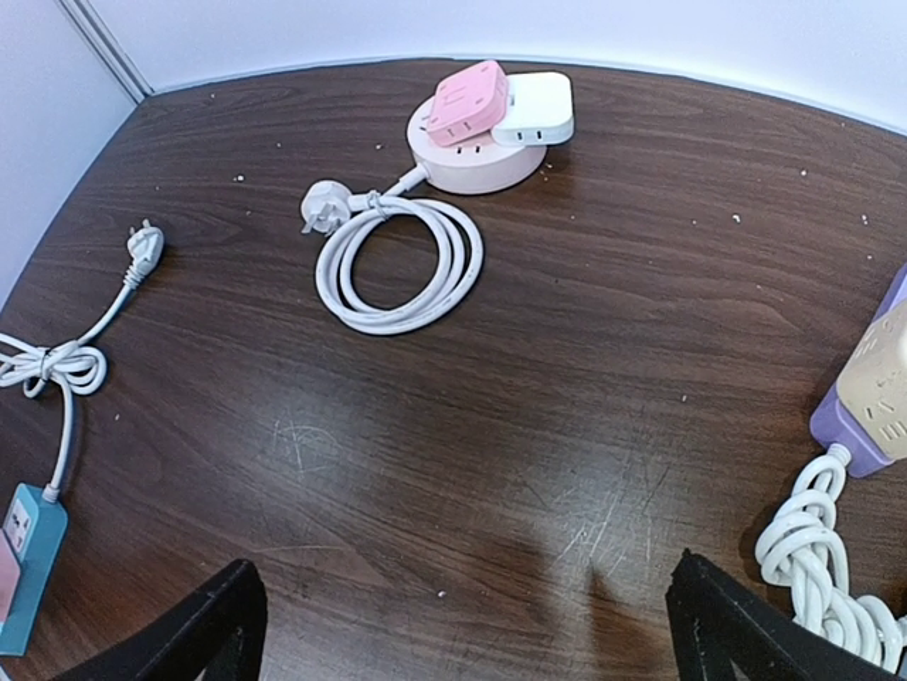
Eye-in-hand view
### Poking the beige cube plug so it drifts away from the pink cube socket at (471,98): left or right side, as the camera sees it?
left

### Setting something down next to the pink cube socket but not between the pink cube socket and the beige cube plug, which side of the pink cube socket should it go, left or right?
left

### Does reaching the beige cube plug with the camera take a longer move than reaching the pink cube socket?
no

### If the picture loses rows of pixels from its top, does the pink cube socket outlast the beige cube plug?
no

